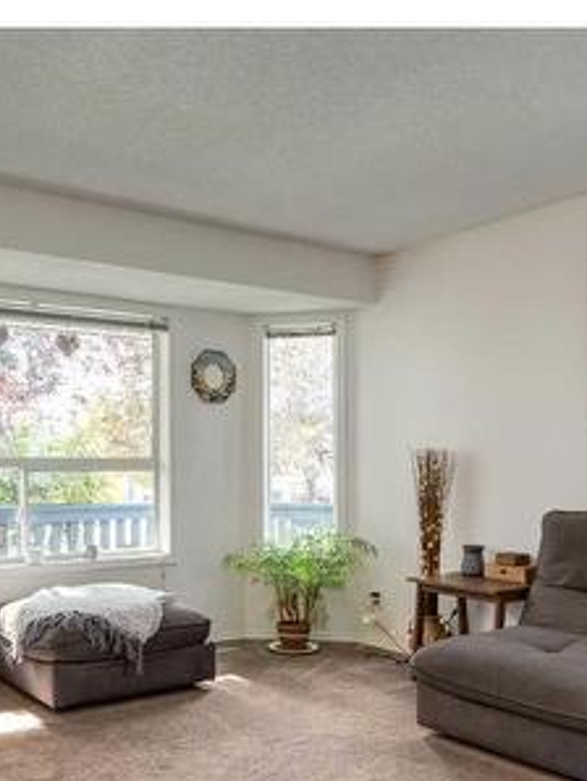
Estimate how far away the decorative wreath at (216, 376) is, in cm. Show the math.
Opposite edges: (213, 349), (213, 404)
Physical size: about 34.8 cm
Size in pixels = 404 - 349 = 55 px
Focal length: about 790 px
Distance from the camera = focal length * physical size / size in pixels = 790 * 34.8 / 55 = 499.9 cm
